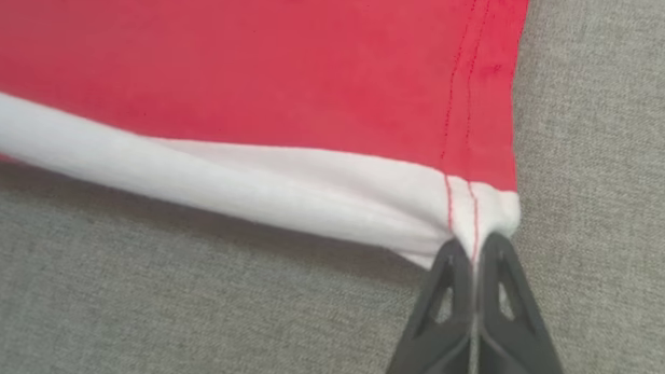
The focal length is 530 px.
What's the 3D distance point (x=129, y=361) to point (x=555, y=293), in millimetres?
118mm
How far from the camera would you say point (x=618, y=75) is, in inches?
6.4in
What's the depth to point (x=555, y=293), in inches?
5.4in
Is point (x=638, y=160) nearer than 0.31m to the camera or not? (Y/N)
Y
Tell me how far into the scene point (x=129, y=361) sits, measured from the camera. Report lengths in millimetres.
160mm
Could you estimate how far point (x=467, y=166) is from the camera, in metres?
0.140m
